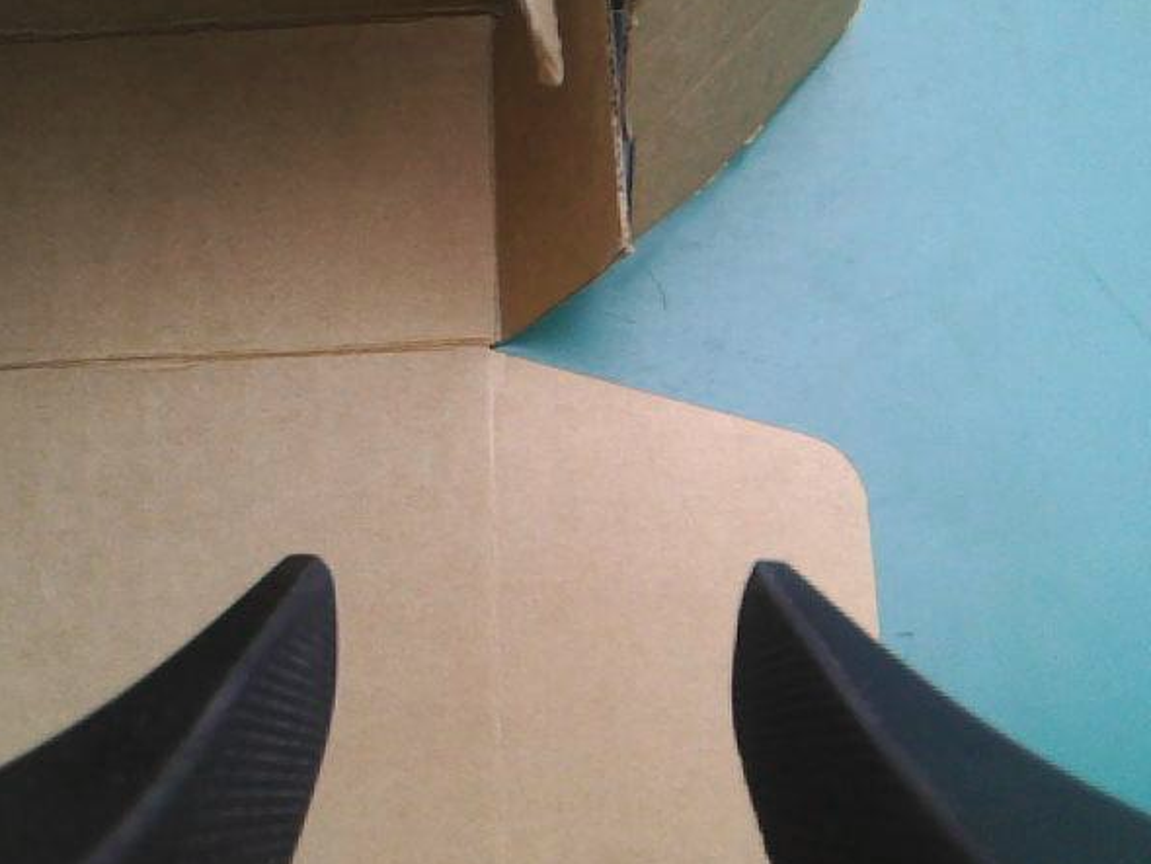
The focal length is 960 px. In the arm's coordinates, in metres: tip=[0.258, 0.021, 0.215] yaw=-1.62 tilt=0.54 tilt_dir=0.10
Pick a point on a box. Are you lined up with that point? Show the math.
Box: pixel (238, 205)
Going straight down, the gripper lands at: (571, 583)
Gap right in the picture ≈ -0.096 m
Gap up in the picture ≈ 0.103 m
Picture right, in the arm's axes = (cos(yaw), sin(yaw)) = (cos(-1.62), sin(-1.62)) = (-0.049, -0.999)
Picture up, in the arm's axes = (-sin(yaw), cos(yaw)) = (0.999, -0.049)
Move = gap right × picture right + gap up × picture up = -0.096 × (-0.049, -0.999) + 0.103 × (0.999, -0.049) = (0.108, 0.091) m
Target = tip + move = (0.258, 0.021) + (0.108, 0.091) = (0.366, 0.112) m
Distance to move = √(0.108² + 0.091²) = 0.141 m
Lined up (within 0.02 m)? 0.141 ≥ 0.02, so no
